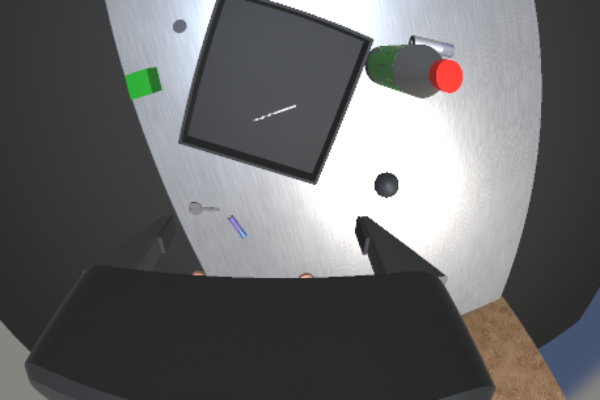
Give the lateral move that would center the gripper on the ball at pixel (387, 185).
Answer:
16.5 centimetres right
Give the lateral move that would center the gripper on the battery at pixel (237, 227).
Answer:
6.3 centimetres left
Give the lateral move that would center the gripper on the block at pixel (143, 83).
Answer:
17.7 centimetres left
